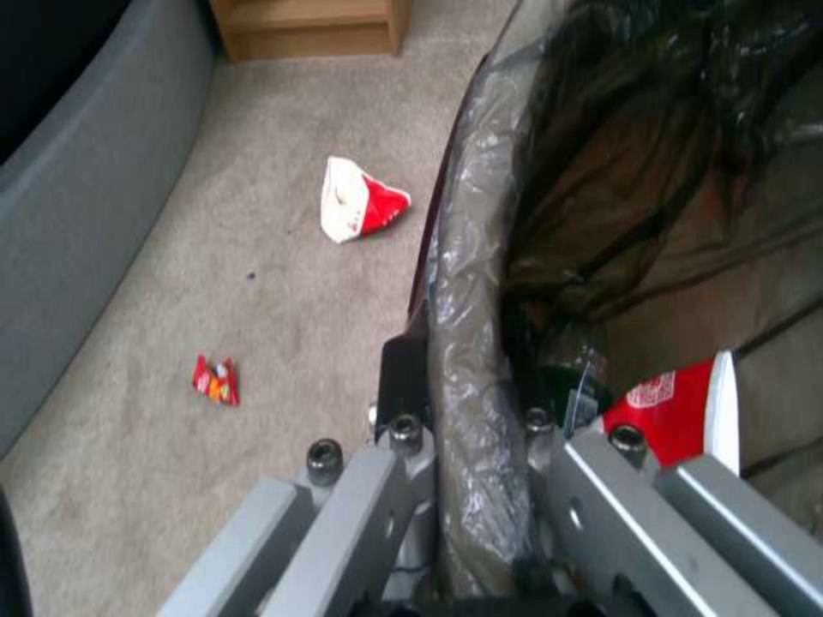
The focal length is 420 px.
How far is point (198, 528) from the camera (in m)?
0.523
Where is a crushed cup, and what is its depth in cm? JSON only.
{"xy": [356, 211], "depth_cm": 69.0}
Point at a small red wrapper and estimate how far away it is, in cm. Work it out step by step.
Location: (217, 381)
Endpoints: (193, 379), (238, 382)
Size in the image = sqrt((238 - 193)**2 + (382 - 379)**2) = 45 px
Real size ~ 6.7 cm
Depth = focal length * real size / size in the image = 420 * 6.7 / 45 = 62.5 cm
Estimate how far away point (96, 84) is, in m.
0.619
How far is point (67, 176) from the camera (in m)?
0.586
